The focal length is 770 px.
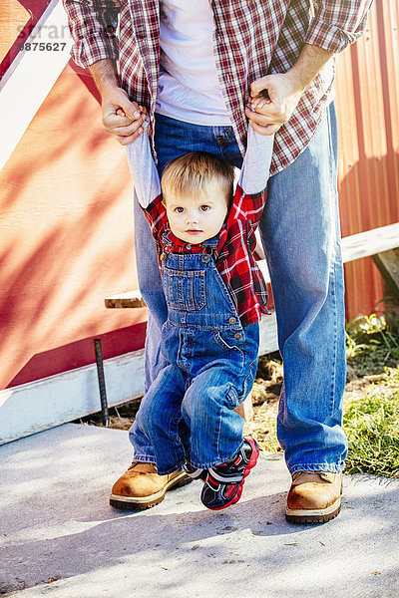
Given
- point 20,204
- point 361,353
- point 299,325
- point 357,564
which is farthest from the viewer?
point 361,353

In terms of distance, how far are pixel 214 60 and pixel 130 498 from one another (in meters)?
1.38

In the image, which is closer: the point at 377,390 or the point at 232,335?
the point at 232,335

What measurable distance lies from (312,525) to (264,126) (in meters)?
1.17

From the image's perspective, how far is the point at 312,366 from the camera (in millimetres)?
2367

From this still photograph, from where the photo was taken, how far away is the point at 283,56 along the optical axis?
2250 mm

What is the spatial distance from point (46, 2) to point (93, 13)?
1079mm

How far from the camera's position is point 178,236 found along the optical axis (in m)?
2.22

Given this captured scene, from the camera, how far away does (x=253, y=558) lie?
6.82ft

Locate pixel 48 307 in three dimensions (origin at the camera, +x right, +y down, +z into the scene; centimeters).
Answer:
(-69, 4, 352)

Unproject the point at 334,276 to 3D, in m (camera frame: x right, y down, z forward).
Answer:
(0.43, -0.07, 2.43)

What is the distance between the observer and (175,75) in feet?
7.54

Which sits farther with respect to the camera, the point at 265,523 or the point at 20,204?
the point at 20,204

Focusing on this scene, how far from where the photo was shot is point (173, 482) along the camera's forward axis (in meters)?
2.62

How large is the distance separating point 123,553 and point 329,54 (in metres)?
1.52

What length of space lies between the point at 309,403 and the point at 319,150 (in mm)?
772

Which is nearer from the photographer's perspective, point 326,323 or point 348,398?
point 326,323

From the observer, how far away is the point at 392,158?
217 inches

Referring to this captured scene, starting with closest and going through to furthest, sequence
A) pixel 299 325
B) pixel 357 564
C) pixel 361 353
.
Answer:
1. pixel 357 564
2. pixel 299 325
3. pixel 361 353

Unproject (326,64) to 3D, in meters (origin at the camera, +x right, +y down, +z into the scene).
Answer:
(0.38, -0.69, 2.27)

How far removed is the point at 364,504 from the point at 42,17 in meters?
2.44

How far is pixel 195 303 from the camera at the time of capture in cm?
221

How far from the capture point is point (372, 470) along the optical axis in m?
2.65
